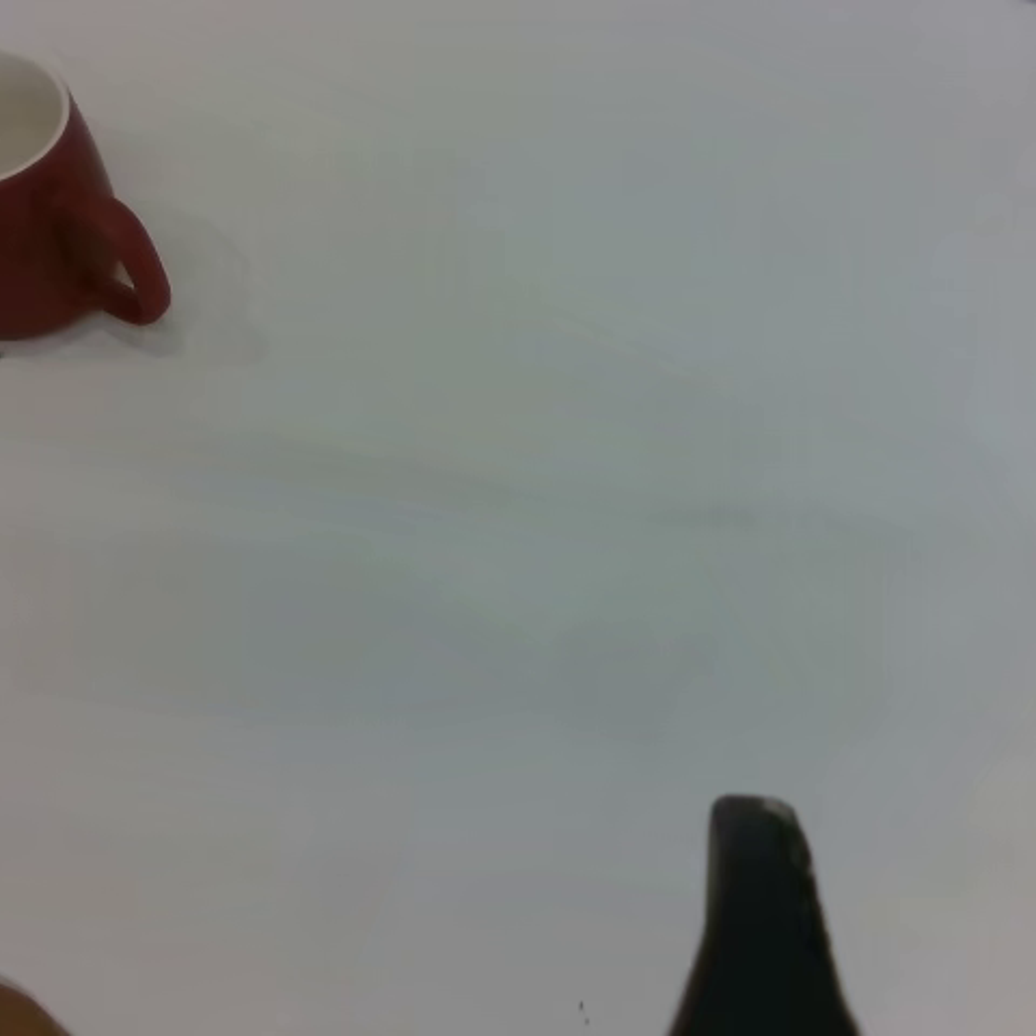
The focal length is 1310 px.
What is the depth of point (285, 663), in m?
0.49
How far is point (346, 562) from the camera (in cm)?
51.6
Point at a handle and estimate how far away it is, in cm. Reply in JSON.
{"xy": [100, 216], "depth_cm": 50.8}
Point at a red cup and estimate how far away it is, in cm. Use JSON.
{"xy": [3, 232], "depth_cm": 50.2}
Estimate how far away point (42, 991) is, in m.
0.43
